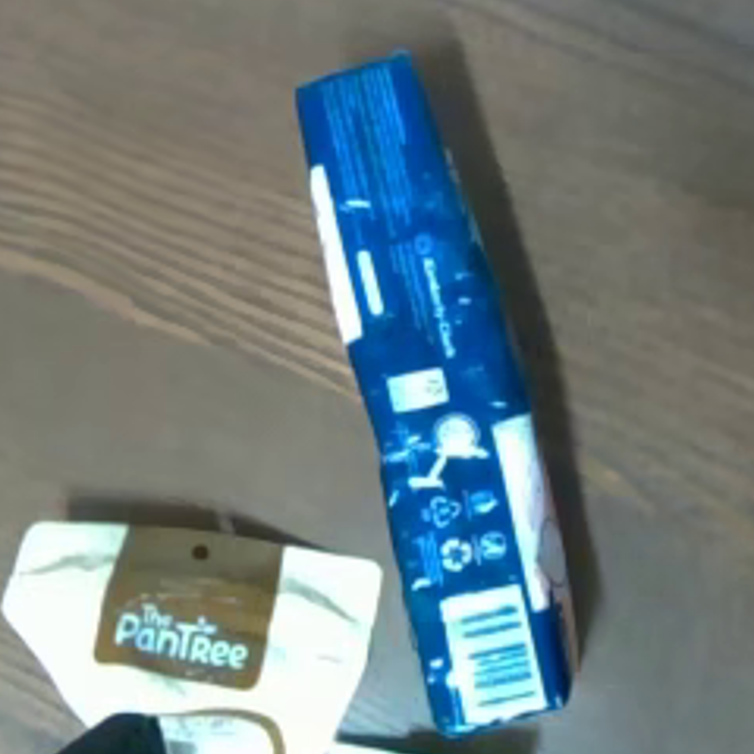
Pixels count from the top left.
Q: Would a gripper moving from the beige PanTree pouch to the blue packet near (419, 315) need to go rightward in the frame? Return JSON.
A: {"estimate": "yes"}
Q: If a detector's box slid from the blue packet near (419, 315) onto the beige PanTree pouch by mistake, did it slide right or left? Return JSON.
A: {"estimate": "left"}
